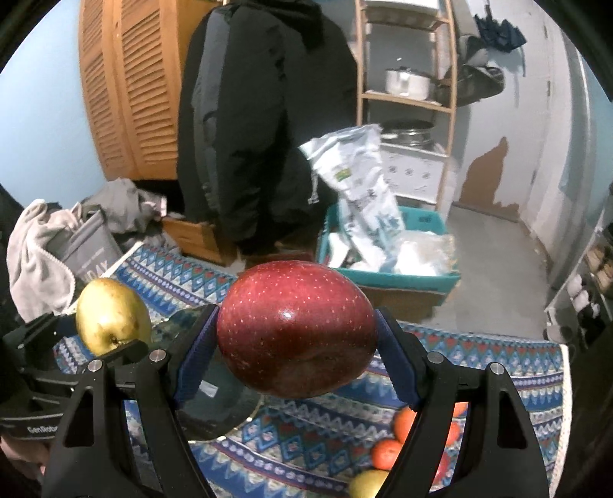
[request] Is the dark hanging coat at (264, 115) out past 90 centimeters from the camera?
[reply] no
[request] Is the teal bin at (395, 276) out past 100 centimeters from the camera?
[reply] no
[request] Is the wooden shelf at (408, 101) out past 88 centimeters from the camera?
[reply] no
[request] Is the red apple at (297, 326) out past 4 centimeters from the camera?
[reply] yes
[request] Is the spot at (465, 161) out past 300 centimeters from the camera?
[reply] no
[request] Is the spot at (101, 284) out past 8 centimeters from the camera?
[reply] yes
